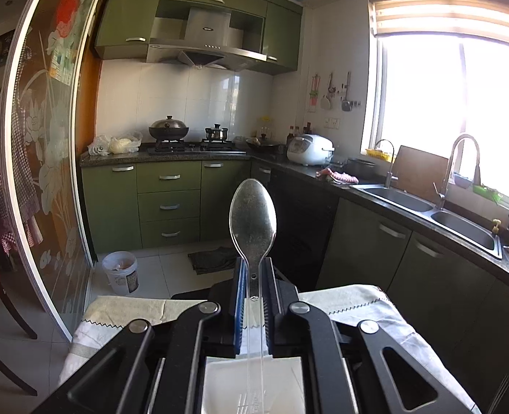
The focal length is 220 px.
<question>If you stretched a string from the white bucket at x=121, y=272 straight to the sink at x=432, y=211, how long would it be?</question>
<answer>1.71 meters</answer>
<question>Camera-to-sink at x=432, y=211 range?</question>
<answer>0.81 meters</answer>
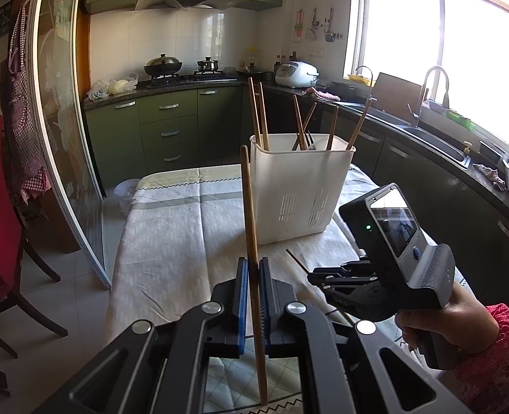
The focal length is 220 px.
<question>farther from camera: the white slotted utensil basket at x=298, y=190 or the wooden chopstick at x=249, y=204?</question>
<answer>the white slotted utensil basket</answer>
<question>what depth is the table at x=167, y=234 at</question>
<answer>0.35 meters</answer>
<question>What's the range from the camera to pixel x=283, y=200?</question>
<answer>0.30 meters</answer>
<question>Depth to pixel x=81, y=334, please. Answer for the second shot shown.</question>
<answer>0.71 meters</answer>
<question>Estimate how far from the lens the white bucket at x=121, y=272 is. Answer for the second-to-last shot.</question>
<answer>1.12 meters</answer>
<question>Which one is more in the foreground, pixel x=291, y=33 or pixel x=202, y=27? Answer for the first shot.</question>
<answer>pixel x=202, y=27</answer>
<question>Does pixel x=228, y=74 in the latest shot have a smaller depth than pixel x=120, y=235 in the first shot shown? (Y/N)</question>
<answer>N</answer>
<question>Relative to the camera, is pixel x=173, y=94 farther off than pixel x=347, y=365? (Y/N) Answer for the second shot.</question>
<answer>Y</answer>
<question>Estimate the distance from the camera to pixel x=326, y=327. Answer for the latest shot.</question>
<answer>0.07 meters</answer>
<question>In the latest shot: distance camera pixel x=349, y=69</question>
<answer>1.41 meters</answer>
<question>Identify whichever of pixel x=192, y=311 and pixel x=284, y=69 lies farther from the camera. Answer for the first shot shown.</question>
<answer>pixel x=284, y=69</answer>
